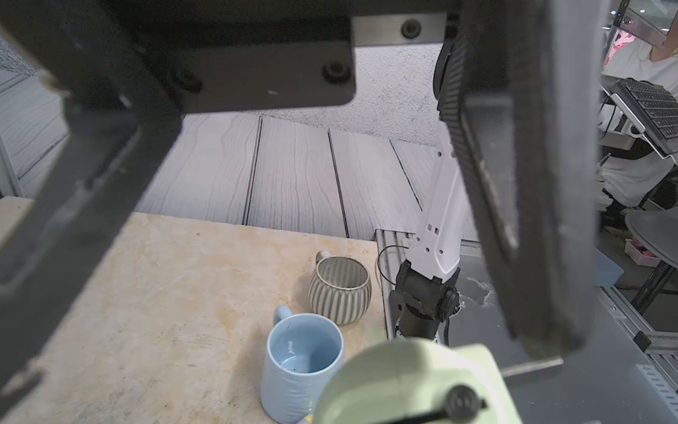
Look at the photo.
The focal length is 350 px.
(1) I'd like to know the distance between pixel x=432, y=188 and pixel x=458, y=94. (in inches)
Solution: Roughly 13.6 inches.
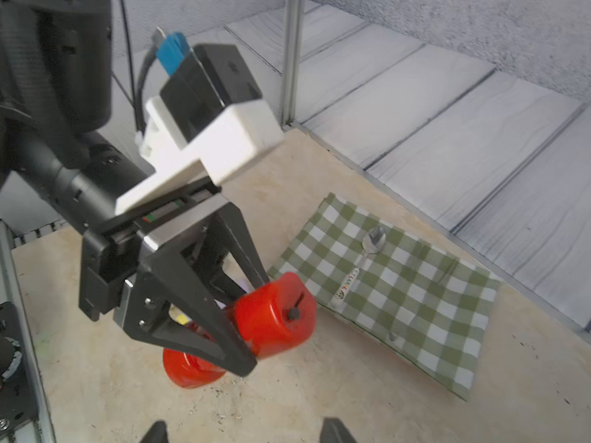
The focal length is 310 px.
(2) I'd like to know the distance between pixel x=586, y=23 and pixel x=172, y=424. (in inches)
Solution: Roughly 26.9 inches.
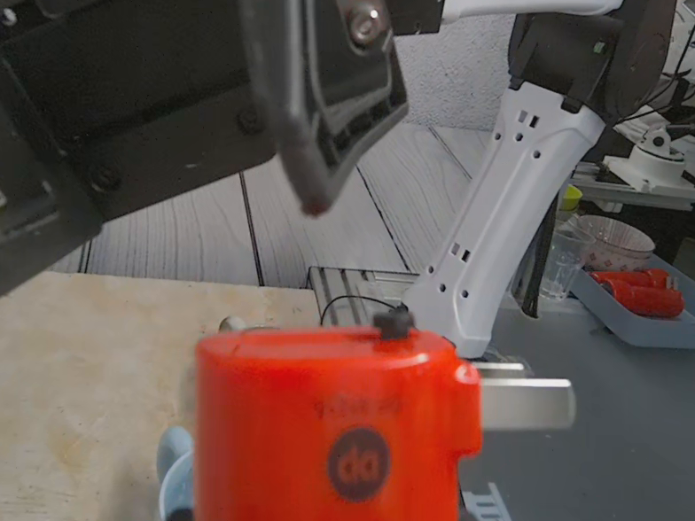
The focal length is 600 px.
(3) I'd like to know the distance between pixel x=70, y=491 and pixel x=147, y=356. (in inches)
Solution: Roughly 6.1 inches.
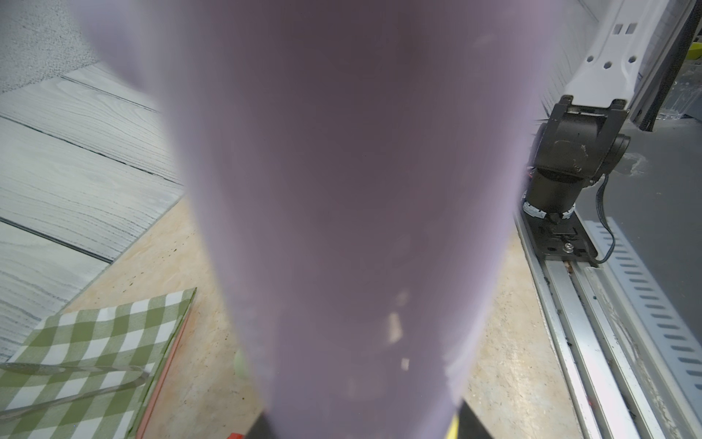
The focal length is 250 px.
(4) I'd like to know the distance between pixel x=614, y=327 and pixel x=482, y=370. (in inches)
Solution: Roughly 6.2 inches.
